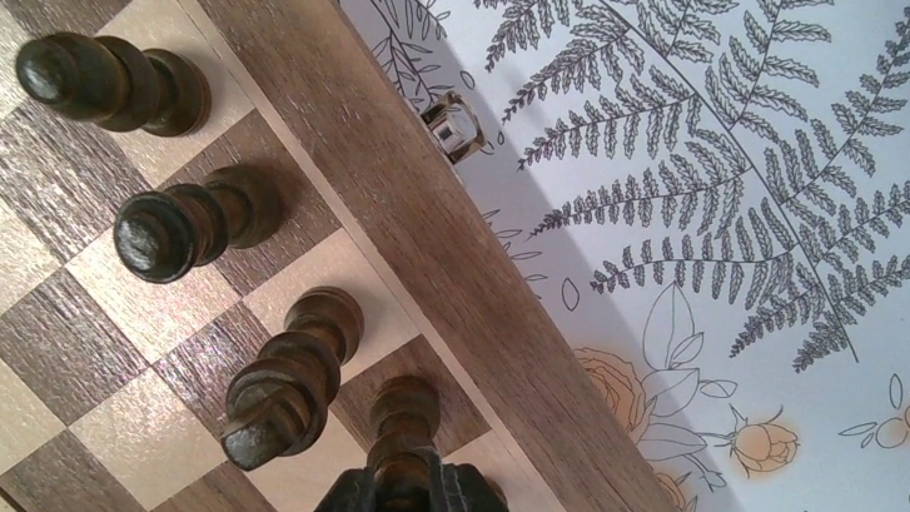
the dark turned pawn at 110,84 how wide
Give it in inches. approx. 0.6in
